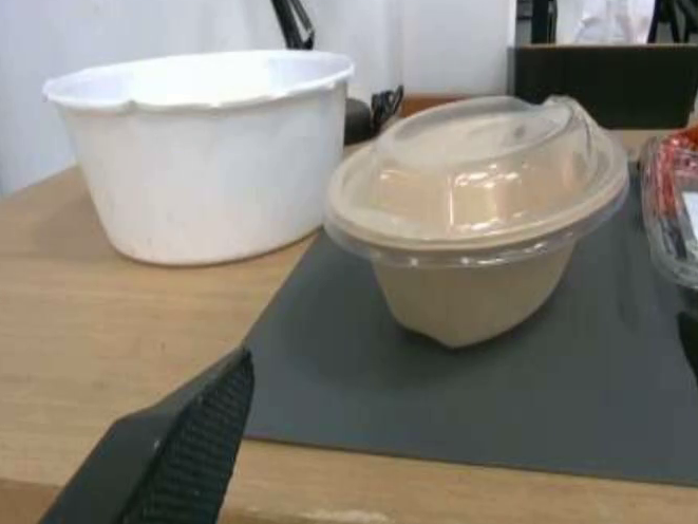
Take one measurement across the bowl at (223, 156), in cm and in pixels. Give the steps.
Real size ≈ 18.3 cm
Edges: (81, 169), (341, 147)
Apparent size = √((341 − 81)² + (169 − 147)²) = 261 px
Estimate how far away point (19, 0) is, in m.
0.808
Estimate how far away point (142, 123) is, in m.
0.315
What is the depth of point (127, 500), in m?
0.073
